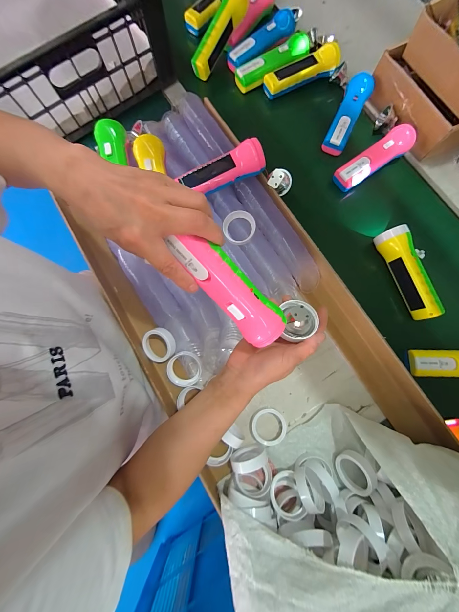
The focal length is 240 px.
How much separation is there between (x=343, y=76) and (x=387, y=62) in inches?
3.25

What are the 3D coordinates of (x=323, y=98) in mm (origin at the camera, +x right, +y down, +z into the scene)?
(217, -479, 544)

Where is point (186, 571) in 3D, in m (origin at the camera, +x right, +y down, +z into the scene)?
(-0.147, 0.909, 0.810)

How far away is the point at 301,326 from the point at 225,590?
84.9 centimetres

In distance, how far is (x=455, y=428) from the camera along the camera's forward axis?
34.8 cm

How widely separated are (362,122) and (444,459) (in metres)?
0.637

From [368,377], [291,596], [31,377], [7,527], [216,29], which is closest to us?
[7,527]

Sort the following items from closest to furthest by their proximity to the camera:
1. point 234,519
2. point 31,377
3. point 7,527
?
point 7,527 < point 31,377 < point 234,519

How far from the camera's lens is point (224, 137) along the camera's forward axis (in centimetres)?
43.8

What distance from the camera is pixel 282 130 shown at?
21.27 inches

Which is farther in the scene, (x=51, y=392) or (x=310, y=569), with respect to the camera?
(x=310, y=569)

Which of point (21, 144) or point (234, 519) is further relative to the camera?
point (234, 519)

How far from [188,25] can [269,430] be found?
2.857 ft

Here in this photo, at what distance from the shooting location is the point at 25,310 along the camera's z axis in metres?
0.226

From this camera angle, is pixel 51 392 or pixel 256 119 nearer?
pixel 51 392

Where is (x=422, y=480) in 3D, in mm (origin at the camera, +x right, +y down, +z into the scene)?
(219, 197, 267)

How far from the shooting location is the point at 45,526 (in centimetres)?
18.3

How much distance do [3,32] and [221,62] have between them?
1.757 feet

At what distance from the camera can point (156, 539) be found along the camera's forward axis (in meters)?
1.098

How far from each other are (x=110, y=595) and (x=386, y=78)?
879mm

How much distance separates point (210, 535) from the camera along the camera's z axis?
905mm

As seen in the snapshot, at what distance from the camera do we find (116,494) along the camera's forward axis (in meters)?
0.262

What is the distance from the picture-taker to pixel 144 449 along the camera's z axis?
12.00 inches
